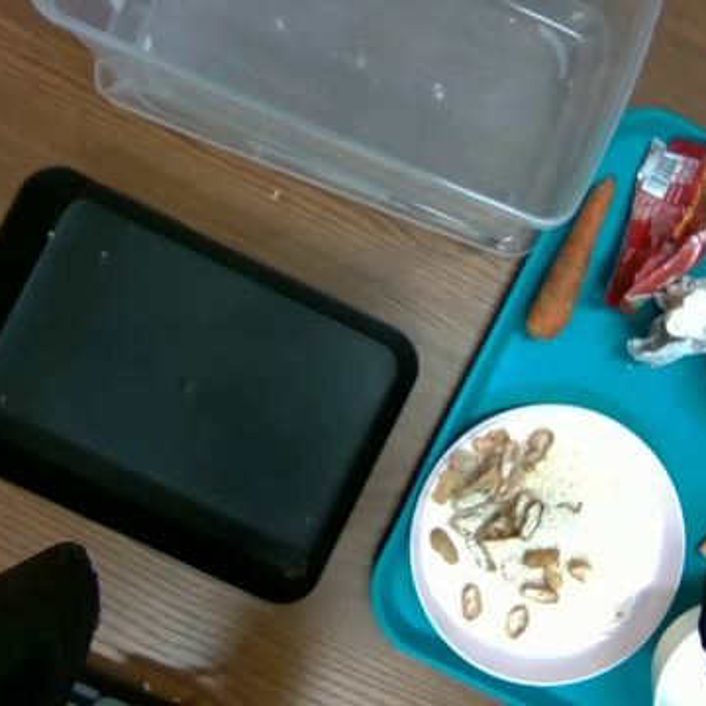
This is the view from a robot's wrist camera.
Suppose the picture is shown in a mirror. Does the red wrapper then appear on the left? Yes.
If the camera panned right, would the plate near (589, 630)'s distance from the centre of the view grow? No.
